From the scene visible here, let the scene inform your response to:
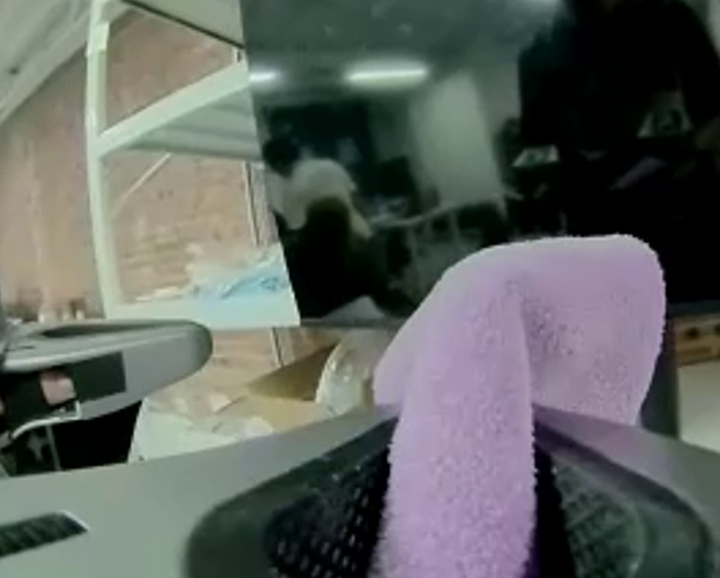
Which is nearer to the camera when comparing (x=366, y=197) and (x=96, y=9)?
(x=366, y=197)

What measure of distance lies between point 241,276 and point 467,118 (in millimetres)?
616

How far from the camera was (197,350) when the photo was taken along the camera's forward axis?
0.23 m

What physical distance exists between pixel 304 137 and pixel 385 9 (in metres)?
0.22

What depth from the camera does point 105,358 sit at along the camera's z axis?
188mm

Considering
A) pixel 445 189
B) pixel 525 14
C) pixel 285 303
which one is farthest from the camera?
pixel 285 303

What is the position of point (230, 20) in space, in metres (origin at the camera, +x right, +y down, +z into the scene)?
(-0.492, -0.889, 1.245)

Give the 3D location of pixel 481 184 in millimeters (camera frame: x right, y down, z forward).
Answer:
(125, -108, 406)

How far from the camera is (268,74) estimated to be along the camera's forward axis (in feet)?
1.92

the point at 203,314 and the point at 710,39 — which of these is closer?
the point at 710,39

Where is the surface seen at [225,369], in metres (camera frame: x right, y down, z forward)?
(-0.650, 0.393, 2.052)

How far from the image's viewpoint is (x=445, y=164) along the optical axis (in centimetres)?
42.7

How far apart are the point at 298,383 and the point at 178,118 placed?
2.157 feet

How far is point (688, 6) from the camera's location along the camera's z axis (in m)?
0.21

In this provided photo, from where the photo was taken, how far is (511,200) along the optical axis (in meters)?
0.39

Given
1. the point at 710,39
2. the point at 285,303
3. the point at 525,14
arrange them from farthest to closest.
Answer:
the point at 285,303, the point at 525,14, the point at 710,39

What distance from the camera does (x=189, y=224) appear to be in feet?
6.59

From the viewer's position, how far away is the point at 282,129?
0.59 metres

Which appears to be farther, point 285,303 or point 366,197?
point 285,303

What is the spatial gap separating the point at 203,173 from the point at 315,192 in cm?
154.7

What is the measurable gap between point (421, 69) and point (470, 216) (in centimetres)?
17.6

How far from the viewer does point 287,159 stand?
604 mm

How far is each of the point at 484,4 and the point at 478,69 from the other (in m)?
0.07
